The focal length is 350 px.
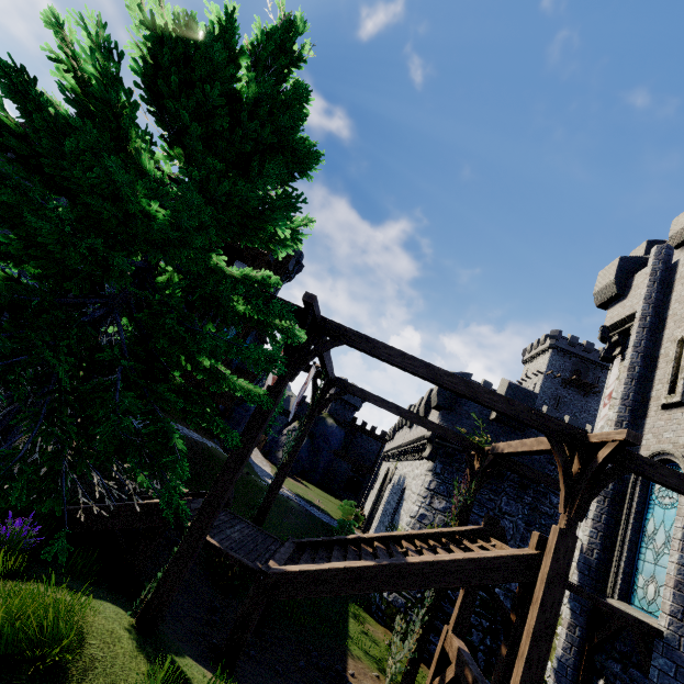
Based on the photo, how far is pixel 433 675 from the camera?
30.4ft

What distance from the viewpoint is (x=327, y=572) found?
7347 millimetres

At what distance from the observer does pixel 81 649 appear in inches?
198

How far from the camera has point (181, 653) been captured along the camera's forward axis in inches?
243

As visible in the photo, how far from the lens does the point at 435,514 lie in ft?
52.6

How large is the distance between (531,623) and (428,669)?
10.4m

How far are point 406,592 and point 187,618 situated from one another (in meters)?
10.4

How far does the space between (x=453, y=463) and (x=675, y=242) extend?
15943mm

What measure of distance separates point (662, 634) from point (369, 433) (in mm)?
58661

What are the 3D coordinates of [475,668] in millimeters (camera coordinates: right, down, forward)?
(3016, 7336, 7931)

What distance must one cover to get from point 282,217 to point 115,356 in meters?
2.69

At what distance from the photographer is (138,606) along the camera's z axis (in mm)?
7135

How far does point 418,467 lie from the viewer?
796 inches

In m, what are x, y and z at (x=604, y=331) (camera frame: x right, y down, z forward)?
(10.55, -0.43, 14.13)

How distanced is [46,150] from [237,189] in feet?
6.02

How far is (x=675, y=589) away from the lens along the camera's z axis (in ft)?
23.5

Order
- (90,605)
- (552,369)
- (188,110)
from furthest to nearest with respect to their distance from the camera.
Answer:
(552,369), (90,605), (188,110)

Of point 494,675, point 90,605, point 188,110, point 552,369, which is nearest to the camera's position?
point 188,110

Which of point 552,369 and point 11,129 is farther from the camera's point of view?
point 552,369

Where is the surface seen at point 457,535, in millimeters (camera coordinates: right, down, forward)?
(3323, 5566, 10136)

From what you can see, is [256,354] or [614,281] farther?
[614,281]

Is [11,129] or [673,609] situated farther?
[673,609]

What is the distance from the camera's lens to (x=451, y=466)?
16701 mm
